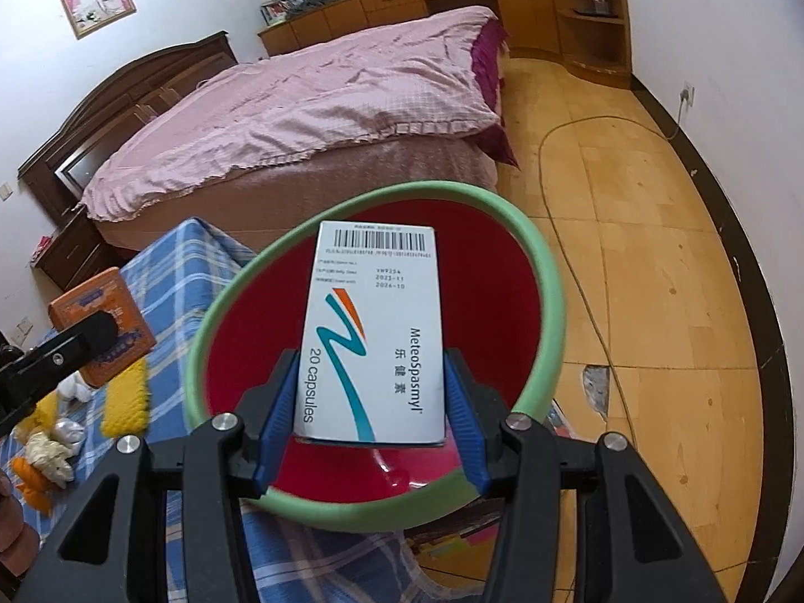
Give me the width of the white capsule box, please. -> roughly 4.8 centimeters
